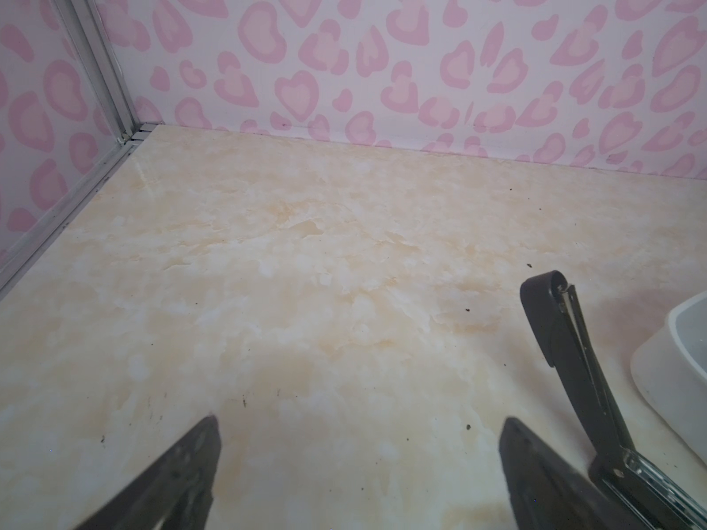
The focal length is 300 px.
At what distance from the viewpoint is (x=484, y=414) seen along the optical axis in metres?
0.251

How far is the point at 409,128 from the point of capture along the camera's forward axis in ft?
1.809

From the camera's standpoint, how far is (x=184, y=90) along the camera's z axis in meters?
0.500

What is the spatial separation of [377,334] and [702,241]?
0.559m

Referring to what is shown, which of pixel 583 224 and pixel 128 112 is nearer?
pixel 583 224

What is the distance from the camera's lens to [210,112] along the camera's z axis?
1.723 feet

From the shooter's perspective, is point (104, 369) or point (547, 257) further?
point (547, 257)

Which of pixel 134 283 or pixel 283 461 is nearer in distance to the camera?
pixel 283 461

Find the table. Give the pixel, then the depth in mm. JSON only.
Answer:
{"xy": [265, 275], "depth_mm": 321}

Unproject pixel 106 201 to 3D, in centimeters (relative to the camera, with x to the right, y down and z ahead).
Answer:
(-30.3, -7.3, 36.8)

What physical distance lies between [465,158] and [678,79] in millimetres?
376

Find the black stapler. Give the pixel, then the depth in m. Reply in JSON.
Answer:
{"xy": [581, 367], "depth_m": 0.206}

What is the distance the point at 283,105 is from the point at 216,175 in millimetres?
183

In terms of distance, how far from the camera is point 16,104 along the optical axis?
36.0 cm

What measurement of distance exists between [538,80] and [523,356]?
1.504 ft

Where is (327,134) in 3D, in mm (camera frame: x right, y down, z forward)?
(-48, -228, 554)

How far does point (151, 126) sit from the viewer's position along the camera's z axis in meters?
0.527

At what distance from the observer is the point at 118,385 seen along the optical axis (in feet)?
0.775

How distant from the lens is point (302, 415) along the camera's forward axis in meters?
0.236
